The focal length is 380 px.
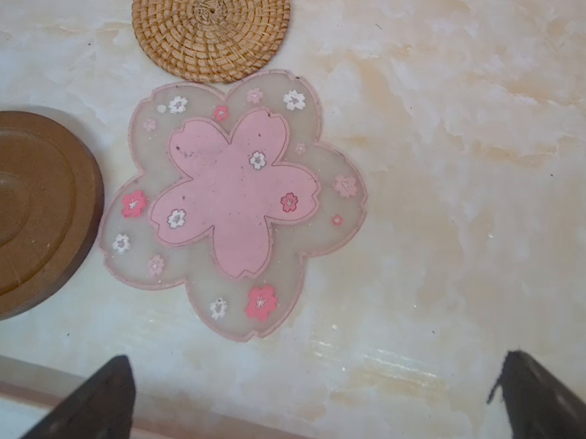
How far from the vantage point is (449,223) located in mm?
232

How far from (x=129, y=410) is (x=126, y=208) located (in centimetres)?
14.5

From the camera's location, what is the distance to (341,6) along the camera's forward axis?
0.865 feet

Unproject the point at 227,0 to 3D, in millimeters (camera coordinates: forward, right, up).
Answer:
(256, -46, 145)

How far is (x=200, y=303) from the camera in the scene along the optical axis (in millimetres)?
220

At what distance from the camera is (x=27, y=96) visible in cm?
24.2

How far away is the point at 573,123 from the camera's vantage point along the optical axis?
24.9 cm

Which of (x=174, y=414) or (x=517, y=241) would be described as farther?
(x=517, y=241)

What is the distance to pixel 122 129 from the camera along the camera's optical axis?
23.9 centimetres

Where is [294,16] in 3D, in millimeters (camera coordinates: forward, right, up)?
(261, 2, 138)

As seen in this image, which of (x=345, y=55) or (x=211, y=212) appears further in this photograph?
(x=345, y=55)

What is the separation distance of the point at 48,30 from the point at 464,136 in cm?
28.7

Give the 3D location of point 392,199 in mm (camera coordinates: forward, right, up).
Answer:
(234, 63, 12)

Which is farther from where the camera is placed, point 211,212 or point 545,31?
point 545,31

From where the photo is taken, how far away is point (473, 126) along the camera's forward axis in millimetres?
246

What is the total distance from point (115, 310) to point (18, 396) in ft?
0.178

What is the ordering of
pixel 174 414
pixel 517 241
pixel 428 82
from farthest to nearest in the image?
pixel 428 82, pixel 517 241, pixel 174 414

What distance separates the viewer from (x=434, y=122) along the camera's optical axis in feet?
0.806

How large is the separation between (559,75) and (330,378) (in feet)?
0.821

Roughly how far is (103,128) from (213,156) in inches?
2.78

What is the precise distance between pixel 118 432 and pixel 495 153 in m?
0.243

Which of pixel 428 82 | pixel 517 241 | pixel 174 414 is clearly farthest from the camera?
pixel 428 82

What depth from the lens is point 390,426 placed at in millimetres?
210
